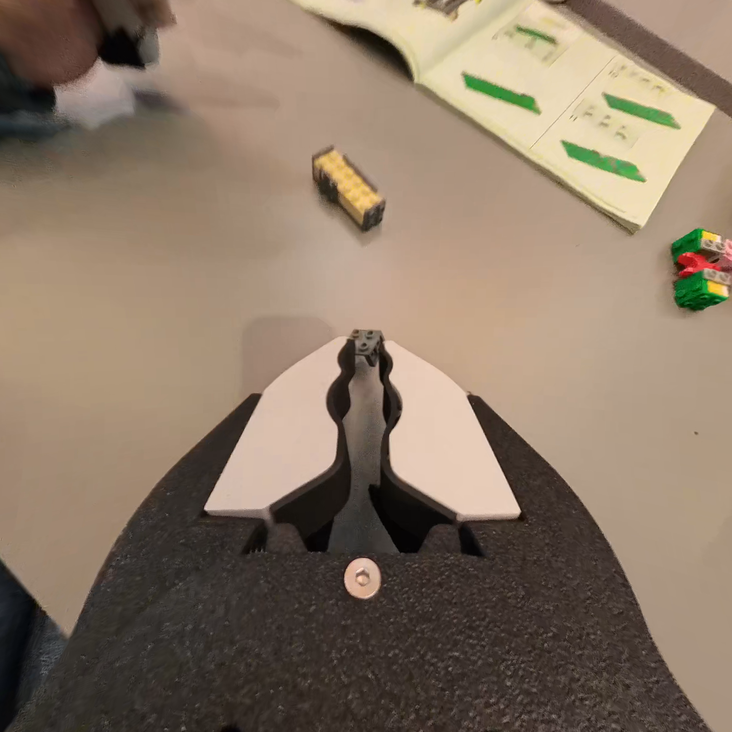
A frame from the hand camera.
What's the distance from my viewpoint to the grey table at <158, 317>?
0.162m.
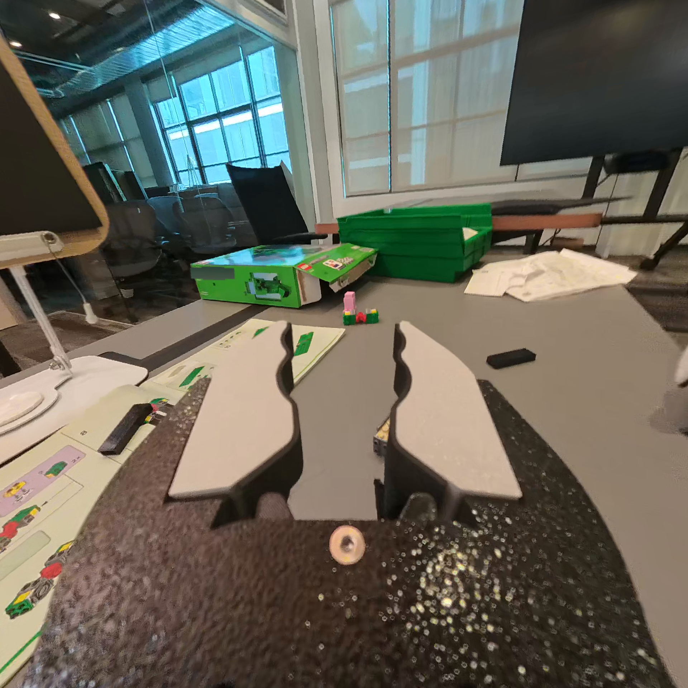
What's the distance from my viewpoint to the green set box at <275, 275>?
0.508m.
